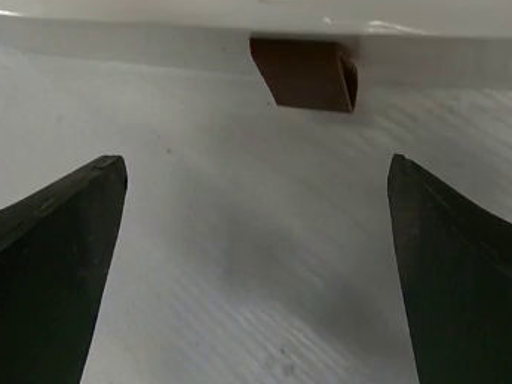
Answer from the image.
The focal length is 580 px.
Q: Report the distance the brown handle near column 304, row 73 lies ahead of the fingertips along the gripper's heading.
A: Roughly 11 mm
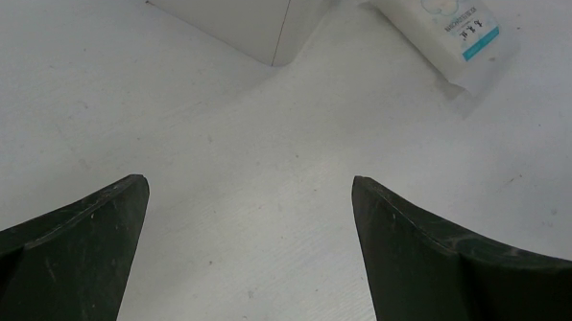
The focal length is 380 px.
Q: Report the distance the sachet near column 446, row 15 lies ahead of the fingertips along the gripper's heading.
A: Roughly 297 mm
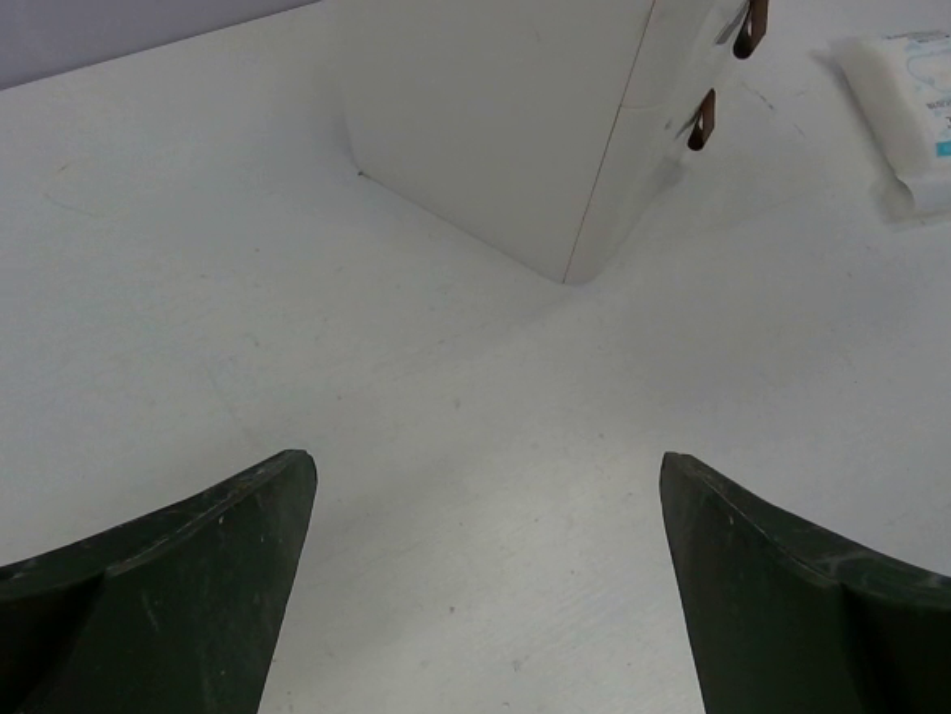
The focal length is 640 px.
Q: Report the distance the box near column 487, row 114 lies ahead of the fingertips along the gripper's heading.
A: Roughly 232 mm
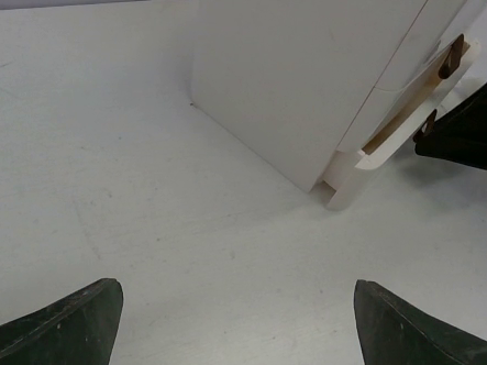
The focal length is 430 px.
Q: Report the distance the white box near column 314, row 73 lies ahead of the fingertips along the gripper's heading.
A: Roughly 230 mm
